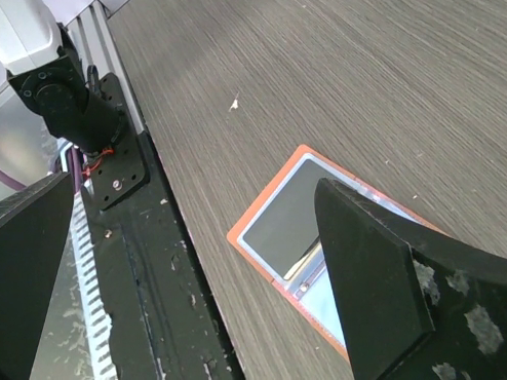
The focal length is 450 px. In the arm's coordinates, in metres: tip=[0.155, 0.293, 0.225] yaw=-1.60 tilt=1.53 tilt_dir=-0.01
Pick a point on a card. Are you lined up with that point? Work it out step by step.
Card: at (273, 235)
Spot straight below the gripper: (366, 322)
Offset right in the picture ≈ -0.054 m
Offset up in the picture ≈ 0.070 m
Picture right, in the arm's axes = (cos(yaw), sin(yaw)) = (cos(-1.60), sin(-1.60)) = (-0.029, -1.000)
Picture up, in the arm's axes = (-sin(yaw), cos(yaw)) = (1.000, -0.029)
Move = offset right × picture right + offset up × picture up = -0.054 × (-0.029, -1.000) + 0.070 × (1.000, -0.029) = (0.072, 0.052) m
New position = tip + move = (0.155, 0.293) + (0.072, 0.052) = (0.227, 0.345) m
Distance to move = √(0.072² + 0.052²) = 0.089 m
Lined up (within 0.02 m)? 0.089 ≥ 0.02, so no
